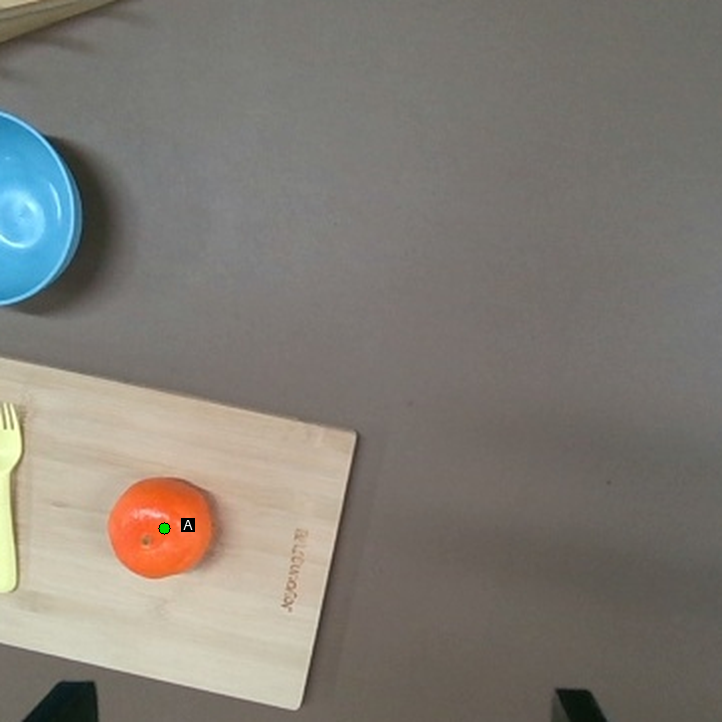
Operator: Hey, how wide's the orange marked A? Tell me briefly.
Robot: Width-wise, the orange marked A comes in at 0.079 m.
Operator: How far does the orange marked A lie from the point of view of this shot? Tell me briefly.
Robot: The depth of the orange marked A is 0.556 m.
